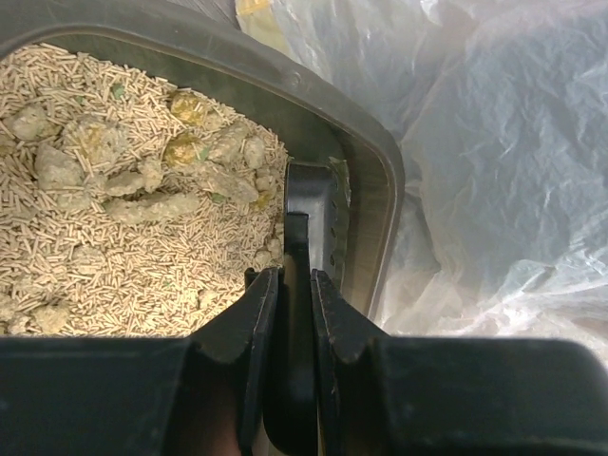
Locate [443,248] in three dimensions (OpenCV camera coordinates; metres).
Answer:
(0.087, 0.010, 0.225)

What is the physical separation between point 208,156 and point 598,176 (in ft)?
0.652

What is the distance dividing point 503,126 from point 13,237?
0.230 metres

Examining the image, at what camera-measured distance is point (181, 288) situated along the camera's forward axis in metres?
0.231

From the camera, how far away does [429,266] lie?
0.252 meters

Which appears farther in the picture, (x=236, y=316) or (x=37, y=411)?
(x=236, y=316)

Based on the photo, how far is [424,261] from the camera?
0.253 m

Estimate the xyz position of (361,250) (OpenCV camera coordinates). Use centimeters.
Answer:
(4.1, 1.2, 24.7)

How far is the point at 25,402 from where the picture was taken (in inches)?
1.21

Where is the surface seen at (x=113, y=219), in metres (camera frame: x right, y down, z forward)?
(-0.092, -0.006, 0.185)

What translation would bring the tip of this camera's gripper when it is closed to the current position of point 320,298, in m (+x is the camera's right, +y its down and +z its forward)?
(0.008, 0.001, -0.041)

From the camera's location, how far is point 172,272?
0.224 meters

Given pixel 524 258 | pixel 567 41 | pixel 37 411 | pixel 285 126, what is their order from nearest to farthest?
pixel 37 411
pixel 567 41
pixel 524 258
pixel 285 126

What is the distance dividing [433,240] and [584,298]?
0.087m

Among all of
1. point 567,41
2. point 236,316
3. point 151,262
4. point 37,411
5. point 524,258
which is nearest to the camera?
point 37,411

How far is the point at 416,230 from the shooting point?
247mm

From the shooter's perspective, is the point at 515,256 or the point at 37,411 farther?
the point at 515,256

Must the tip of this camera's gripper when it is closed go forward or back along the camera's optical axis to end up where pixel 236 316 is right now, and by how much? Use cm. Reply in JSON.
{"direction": "back", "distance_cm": 5.5}

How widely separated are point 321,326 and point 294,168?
0.115 m

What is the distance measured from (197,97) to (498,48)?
0.517ft

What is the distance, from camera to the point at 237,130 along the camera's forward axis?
244 mm

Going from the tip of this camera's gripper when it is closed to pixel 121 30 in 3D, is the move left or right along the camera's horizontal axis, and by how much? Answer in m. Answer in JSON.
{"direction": "left", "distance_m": 0.047}

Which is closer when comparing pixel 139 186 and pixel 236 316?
pixel 236 316

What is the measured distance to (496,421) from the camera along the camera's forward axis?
3.0 centimetres

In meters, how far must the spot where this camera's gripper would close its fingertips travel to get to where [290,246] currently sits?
0.019

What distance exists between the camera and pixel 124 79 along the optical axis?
7.41 inches
